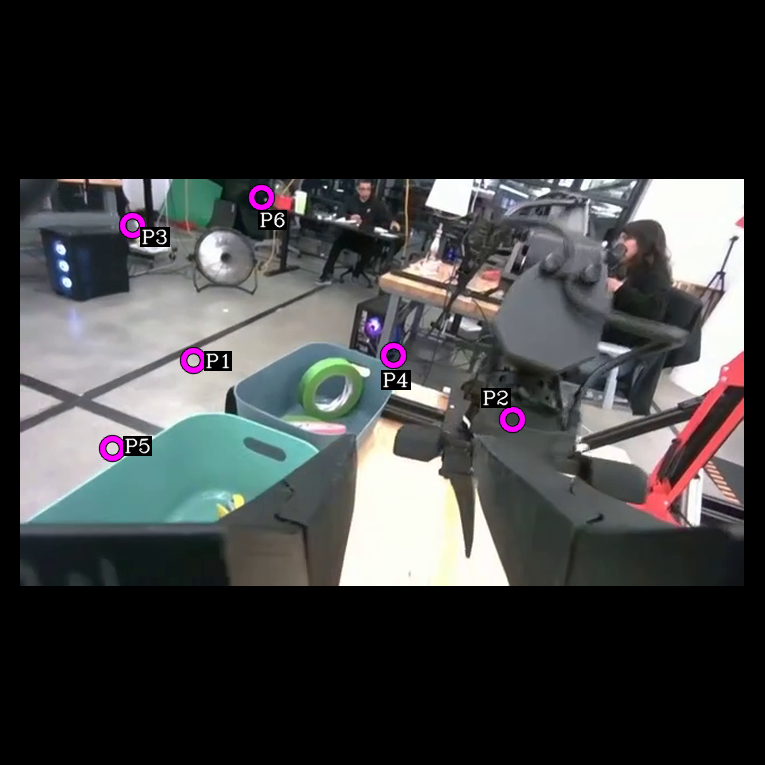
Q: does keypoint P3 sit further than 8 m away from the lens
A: No.
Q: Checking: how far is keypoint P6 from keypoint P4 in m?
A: 3.63
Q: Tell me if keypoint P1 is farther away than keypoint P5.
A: Yes.
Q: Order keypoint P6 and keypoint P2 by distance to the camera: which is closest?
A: keypoint P2
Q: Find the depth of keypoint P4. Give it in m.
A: 2.61
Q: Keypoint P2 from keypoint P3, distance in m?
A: 4.56
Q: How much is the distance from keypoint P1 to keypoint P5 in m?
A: 0.89
